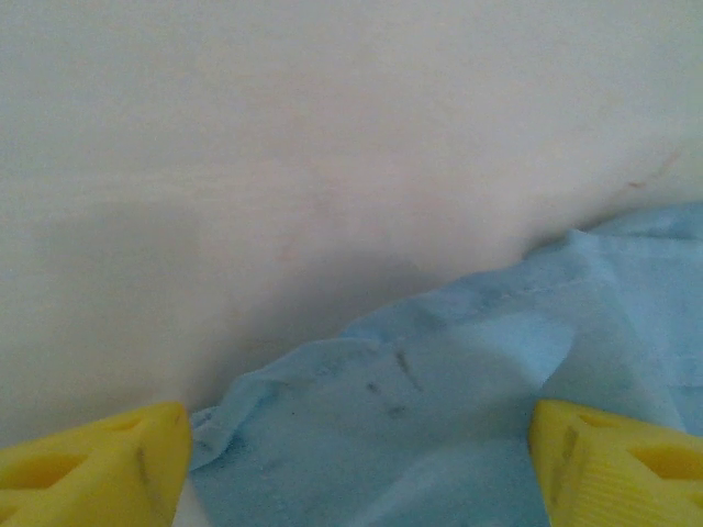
**Question:** Identify the one closer to the camera: the surface at column 315, row 135 or the surface at column 32, row 168.
**Answer:** the surface at column 32, row 168

**Question:** What's the range from the camera to the surface at column 208, row 183?
**Answer:** 104 millimeters

**Question:** what depth is the surface at column 609, row 506 at
**Answer:** 67 millimeters

